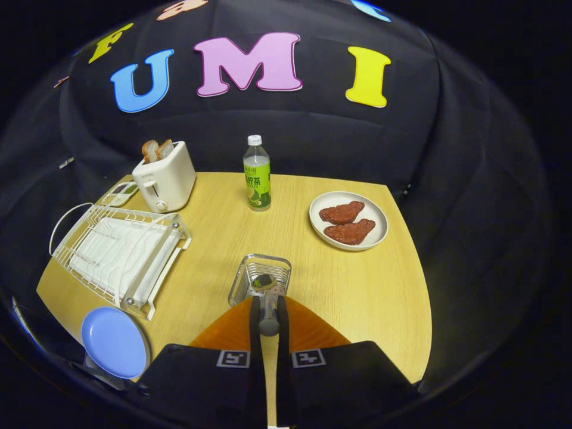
Guess how far point (120, 289) is from the lens. Report lengths in centimetres.
27.6 centimeters
Between point (312, 359) and point (179, 198), how far is it? Report lengths in centimetres.
54.4 centimeters
How far does the camera sit from point (312, 359)? Report lengths in centimetres.
5.8 centimeters
How far from point (222, 148) is point (248, 342)? Report lengths in centimetres.
71.9 centimeters
Please tell me the depth of point (248, 342) as seen from the camera. Report lengths in centimetres.
7.5 centimeters
